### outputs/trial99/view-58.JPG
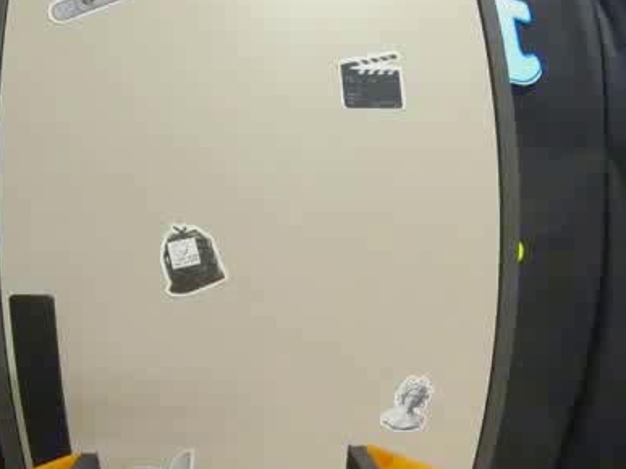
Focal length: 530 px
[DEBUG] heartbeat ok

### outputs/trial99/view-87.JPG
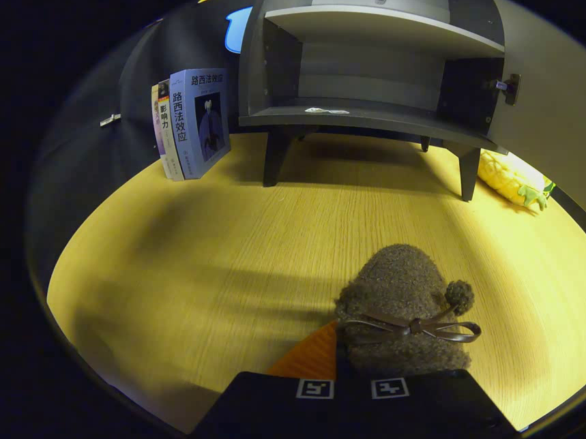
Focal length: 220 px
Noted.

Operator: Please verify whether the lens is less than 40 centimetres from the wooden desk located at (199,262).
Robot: yes
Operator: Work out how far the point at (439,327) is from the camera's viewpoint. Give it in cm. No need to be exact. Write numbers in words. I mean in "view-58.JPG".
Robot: thirty-five centimetres
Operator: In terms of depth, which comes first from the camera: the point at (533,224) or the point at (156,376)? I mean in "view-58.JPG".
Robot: the point at (156,376)
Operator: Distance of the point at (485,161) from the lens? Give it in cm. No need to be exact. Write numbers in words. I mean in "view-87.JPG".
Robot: thirty centimetres
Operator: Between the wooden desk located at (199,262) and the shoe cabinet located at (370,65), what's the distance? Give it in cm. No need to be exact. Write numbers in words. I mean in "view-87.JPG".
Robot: fifty-three centimetres
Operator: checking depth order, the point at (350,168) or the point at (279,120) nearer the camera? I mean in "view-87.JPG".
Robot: the point at (279,120)
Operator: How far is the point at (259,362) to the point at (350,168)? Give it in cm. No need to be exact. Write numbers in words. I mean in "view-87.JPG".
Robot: thirty-five centimetres
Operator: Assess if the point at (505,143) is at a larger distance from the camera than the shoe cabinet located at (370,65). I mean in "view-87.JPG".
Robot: no
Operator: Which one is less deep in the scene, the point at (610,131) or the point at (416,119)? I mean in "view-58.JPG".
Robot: the point at (416,119)
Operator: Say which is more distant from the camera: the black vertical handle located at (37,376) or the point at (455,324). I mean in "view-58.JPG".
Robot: the point at (455,324)
